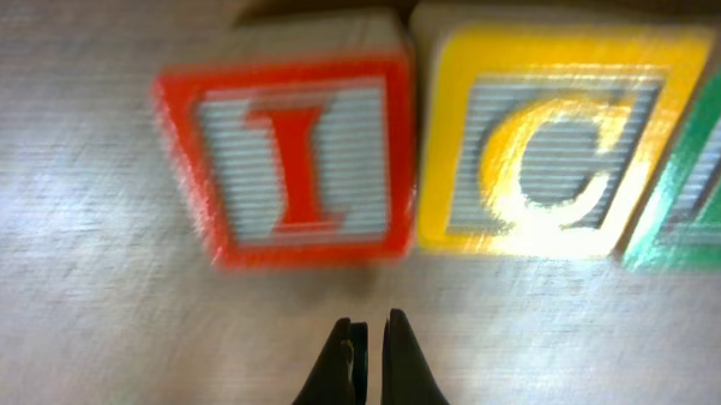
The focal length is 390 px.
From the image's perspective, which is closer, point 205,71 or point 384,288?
point 205,71

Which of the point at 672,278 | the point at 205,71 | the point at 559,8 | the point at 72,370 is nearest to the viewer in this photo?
the point at 205,71

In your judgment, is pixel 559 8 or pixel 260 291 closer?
pixel 559 8

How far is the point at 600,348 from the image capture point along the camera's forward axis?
11.7 cm

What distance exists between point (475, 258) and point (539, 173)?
50mm

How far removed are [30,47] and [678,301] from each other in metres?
0.163

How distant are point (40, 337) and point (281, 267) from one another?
0.262ft

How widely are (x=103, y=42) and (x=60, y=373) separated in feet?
0.365

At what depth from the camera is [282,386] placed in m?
0.128

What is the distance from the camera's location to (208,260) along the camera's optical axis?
0.099 meters

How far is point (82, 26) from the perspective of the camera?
0.229 feet

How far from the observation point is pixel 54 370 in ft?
0.407

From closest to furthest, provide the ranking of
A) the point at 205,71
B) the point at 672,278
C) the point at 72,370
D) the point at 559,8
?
the point at 205,71 < the point at 559,8 < the point at 672,278 < the point at 72,370

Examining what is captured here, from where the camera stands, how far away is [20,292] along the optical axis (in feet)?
0.346

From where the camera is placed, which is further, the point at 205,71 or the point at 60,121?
the point at 60,121

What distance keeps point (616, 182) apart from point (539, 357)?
0.285ft

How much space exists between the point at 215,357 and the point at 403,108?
4.19 inches

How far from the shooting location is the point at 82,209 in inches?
3.57

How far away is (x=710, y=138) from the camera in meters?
0.048

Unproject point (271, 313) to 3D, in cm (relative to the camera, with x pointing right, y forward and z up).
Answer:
(-2.5, 10.9, -3.1)

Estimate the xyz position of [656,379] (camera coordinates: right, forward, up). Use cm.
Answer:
(9.6, 12.5, -5.7)

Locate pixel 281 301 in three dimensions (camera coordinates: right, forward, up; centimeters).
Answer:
(-2.2, 10.7, -2.7)

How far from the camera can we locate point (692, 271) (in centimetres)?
10.0
